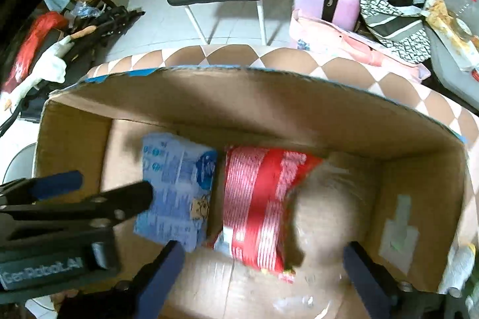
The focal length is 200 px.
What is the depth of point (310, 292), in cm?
19.7
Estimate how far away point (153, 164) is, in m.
0.161
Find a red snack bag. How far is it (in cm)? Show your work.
Pixel: (261, 176)
Edge pixels: (239, 259), (277, 149)
Apparent size = sqrt((277 - 239)^2 + (259 - 149)^2) = 116 px
Actual size ≈ 9.9 cm
Distance = focal length * actual size / apparent size = 200 * 9.9 / 116 = 17.1 cm
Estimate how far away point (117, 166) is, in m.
0.217
